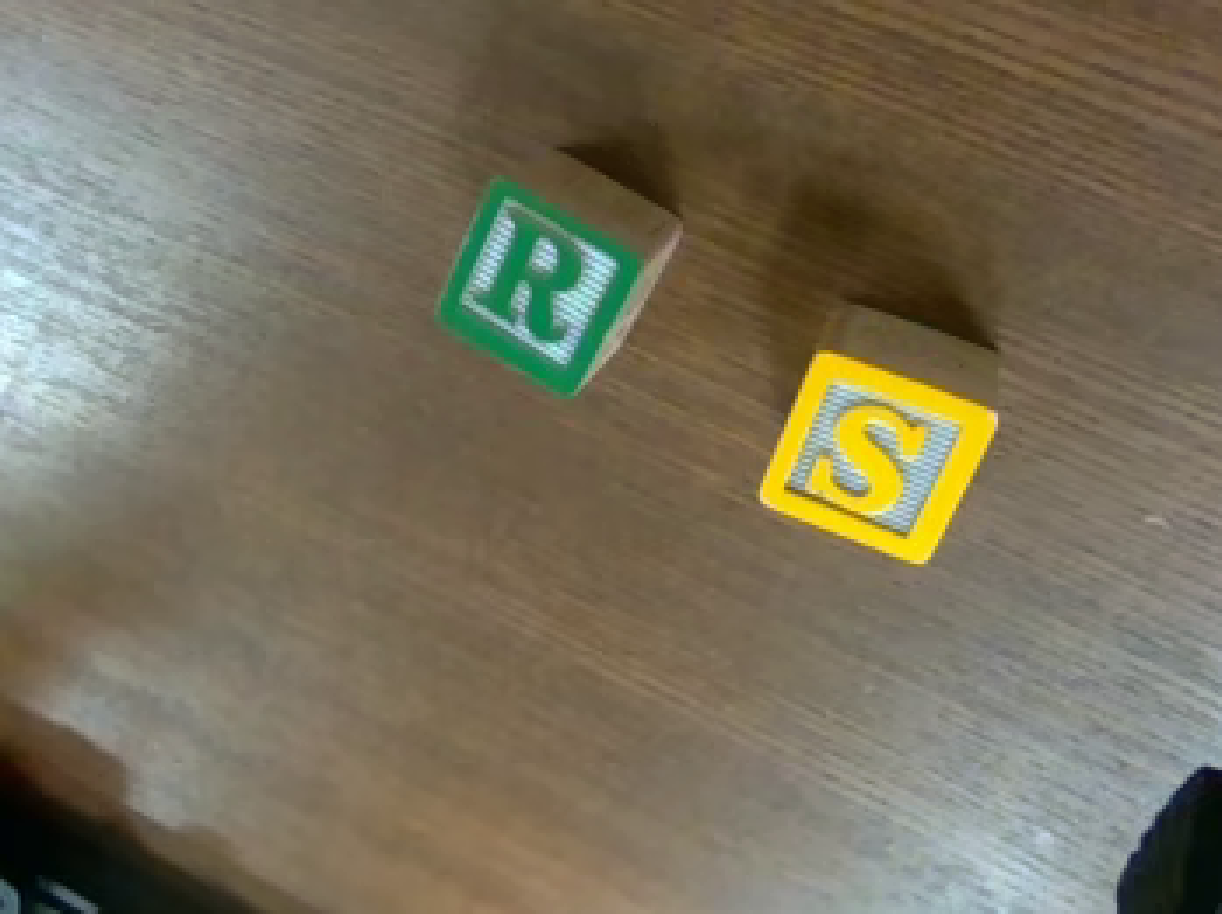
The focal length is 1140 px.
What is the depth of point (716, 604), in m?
0.246
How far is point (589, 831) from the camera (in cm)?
28.7
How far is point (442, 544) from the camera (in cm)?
26.7
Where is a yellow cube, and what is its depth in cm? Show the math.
Location: (891, 425)
Endpoints: (848, 536), (928, 330)
Apparent size = sqrt((928 - 848)^2 + (536 - 330)^2) = 221 px
Actual size ≈ 3.9 cm
Distance = focal length * actual size / apparent size = 1140 * 3.9 / 221 = 20.1 cm
